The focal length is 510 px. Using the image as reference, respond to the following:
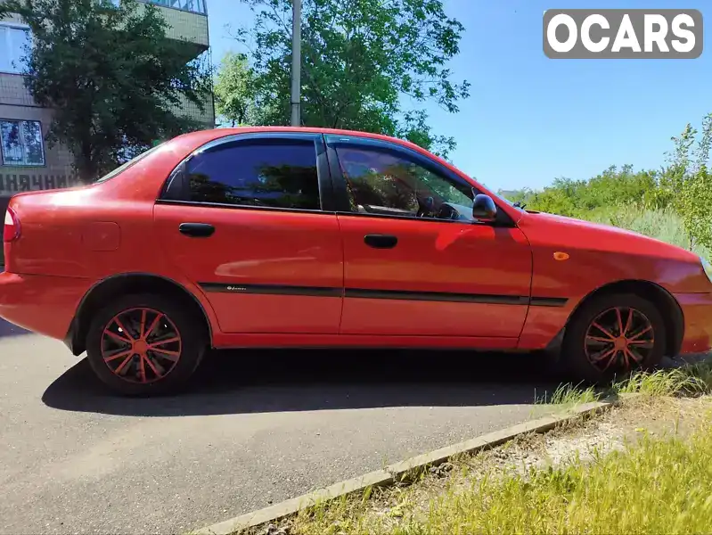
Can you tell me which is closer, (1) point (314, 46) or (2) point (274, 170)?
(2) point (274, 170)

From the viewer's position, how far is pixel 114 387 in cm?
337

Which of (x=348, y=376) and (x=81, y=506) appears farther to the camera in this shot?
(x=348, y=376)

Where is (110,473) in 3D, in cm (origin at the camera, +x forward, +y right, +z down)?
(251, -121, 102)

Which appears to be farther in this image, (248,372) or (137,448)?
(248,372)

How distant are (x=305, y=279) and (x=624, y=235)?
2.30 m

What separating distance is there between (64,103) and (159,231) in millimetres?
14537

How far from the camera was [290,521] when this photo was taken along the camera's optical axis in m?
2.08

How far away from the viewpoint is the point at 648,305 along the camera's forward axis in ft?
11.9

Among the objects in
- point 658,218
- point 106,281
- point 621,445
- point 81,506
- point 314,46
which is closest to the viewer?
point 81,506

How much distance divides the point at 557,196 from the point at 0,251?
46.1ft

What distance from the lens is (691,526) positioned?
195 centimetres

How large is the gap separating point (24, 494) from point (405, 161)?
9.50 feet

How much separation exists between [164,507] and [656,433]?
2.62 metres

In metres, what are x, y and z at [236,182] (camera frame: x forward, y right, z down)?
(3.42, -0.80, -0.57)

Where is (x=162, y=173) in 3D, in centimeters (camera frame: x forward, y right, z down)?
(336, -127, -62)

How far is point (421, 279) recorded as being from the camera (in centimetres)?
341

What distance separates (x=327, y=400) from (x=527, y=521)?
168 cm

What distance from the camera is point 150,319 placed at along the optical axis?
3.35 meters

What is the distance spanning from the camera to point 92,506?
2.25 m

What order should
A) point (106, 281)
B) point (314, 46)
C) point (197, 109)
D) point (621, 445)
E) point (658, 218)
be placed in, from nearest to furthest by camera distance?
1. point (621, 445)
2. point (106, 281)
3. point (658, 218)
4. point (314, 46)
5. point (197, 109)

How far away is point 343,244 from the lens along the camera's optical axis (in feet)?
11.0

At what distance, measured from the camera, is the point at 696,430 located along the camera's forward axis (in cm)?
286
